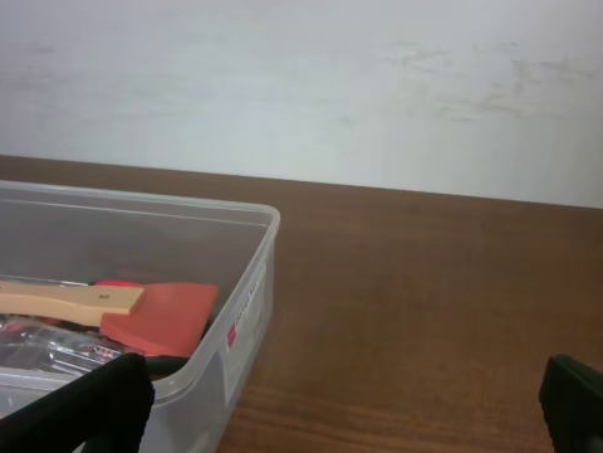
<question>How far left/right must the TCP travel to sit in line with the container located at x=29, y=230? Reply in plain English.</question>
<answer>Looks like 29.0 centimeters left.</answer>
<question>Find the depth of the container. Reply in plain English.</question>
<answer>36.8 centimeters, roughly.</answer>
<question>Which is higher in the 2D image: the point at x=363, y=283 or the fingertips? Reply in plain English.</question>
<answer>The point at x=363, y=283 is higher in the 2D image.</answer>
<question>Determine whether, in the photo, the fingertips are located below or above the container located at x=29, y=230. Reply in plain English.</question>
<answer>The fingertips appear below the container located at x=29, y=230 in the photo.</answer>
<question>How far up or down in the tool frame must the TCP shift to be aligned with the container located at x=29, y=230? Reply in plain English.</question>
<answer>It's 8.7 centimeters down in the gripper's frame.</answer>
